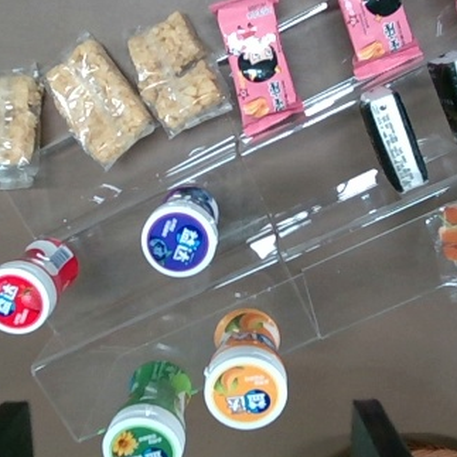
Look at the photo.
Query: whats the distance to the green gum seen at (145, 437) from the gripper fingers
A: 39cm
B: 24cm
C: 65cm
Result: B
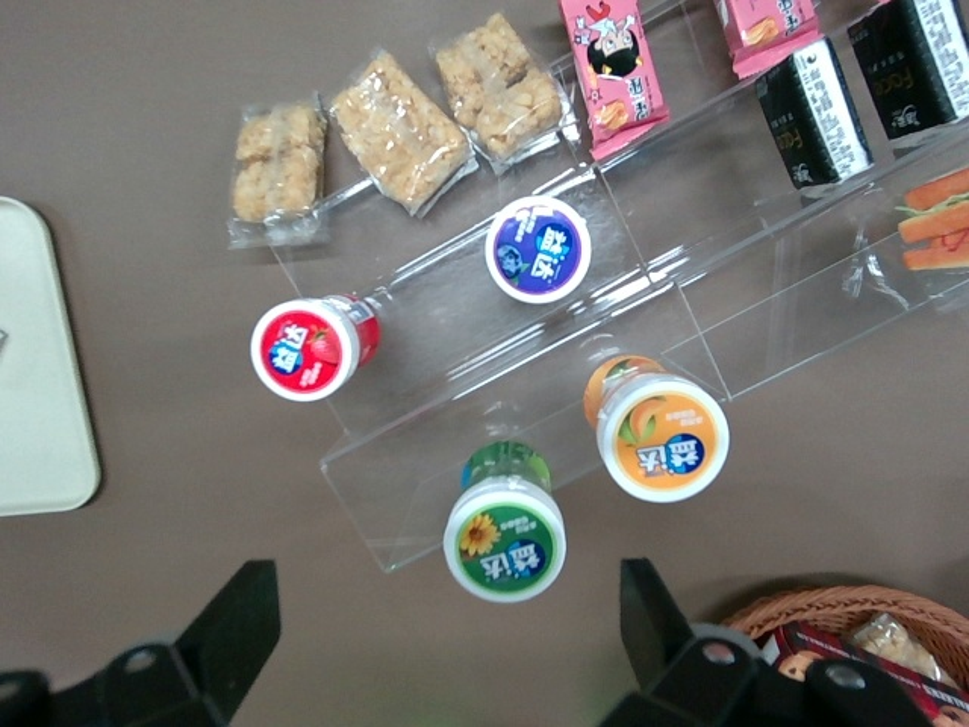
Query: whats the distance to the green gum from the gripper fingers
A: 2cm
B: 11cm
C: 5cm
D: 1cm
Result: B
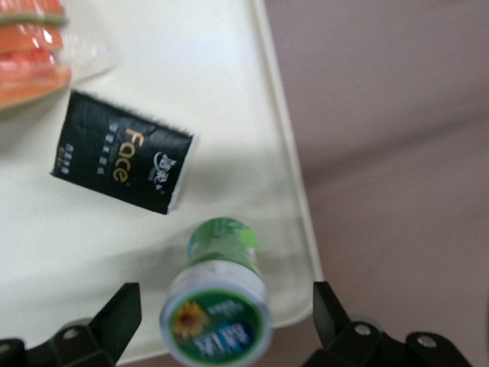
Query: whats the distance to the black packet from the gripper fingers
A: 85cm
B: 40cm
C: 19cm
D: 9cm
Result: D
